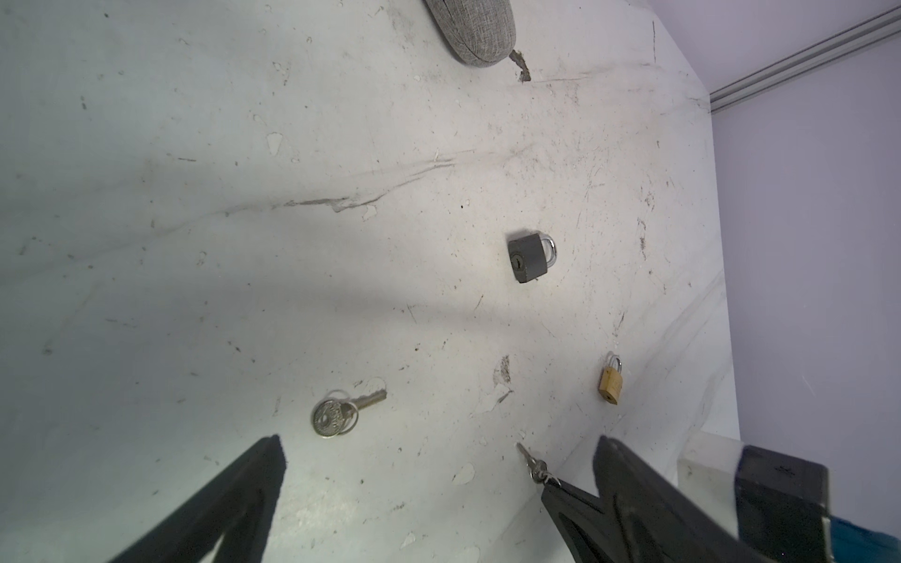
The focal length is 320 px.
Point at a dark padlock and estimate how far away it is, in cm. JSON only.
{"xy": [529, 256], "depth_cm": 24.2}
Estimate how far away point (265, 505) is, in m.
0.086
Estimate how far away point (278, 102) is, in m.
0.160
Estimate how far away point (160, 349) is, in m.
0.125
